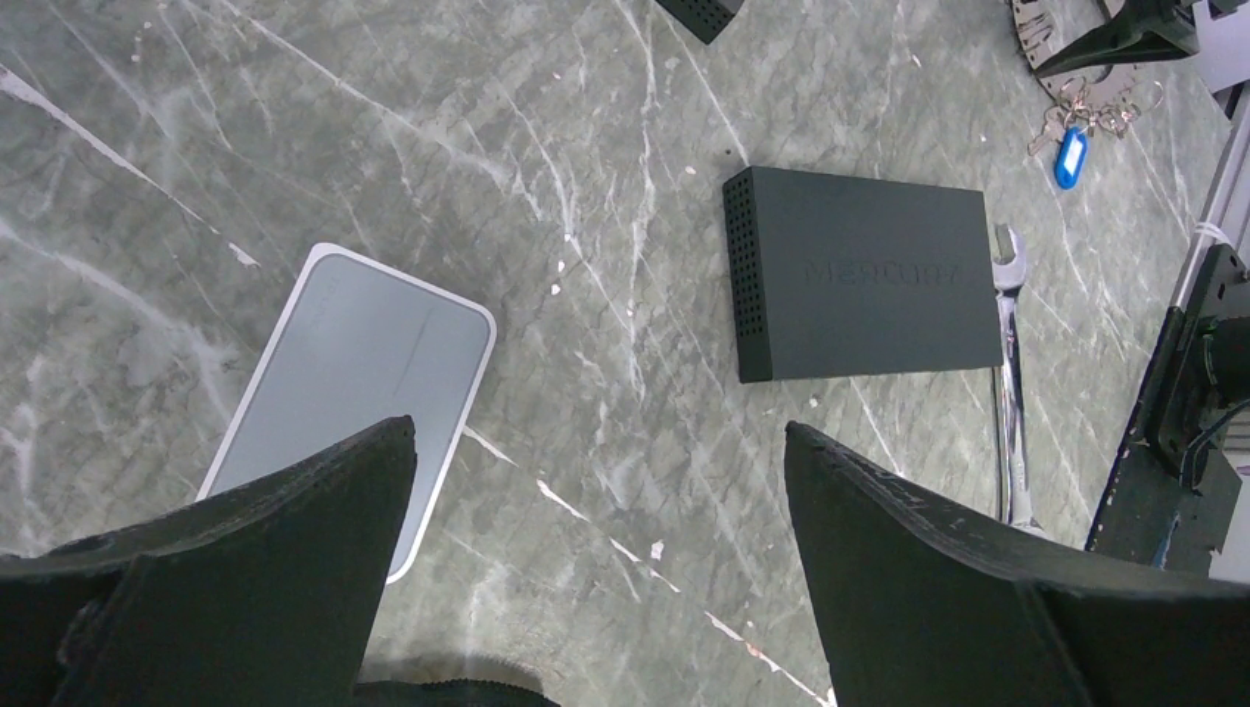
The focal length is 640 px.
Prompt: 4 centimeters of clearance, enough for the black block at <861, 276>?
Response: No.

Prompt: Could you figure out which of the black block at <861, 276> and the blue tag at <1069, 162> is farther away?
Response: The more distant is the blue tag.

